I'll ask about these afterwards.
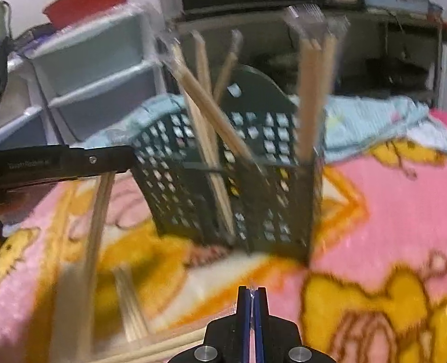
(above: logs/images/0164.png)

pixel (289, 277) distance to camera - 0.243 meters
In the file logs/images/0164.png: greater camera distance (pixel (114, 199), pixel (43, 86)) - pixel (43, 86)
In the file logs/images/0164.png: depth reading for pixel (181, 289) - 0.255 meters
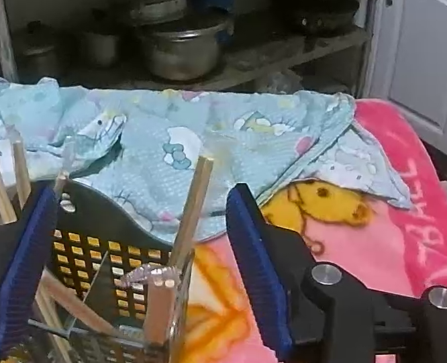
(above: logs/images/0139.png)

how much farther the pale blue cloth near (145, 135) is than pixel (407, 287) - 0.123 meters
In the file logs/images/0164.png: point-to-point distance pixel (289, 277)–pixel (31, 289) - 0.311 meters
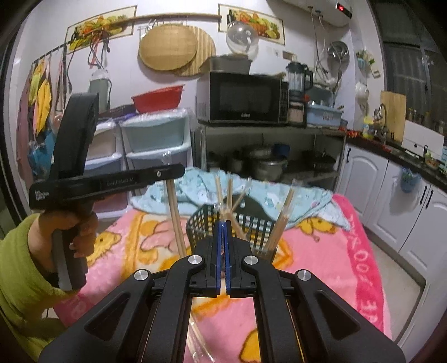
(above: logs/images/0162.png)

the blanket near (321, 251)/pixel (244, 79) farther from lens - pixel (244, 79)
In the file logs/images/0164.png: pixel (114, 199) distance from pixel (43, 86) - 0.569 meters
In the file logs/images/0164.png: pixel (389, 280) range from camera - 0.214 meters
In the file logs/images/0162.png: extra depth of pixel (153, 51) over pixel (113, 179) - 0.660 meters
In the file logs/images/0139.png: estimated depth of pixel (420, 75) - 1.264 meters
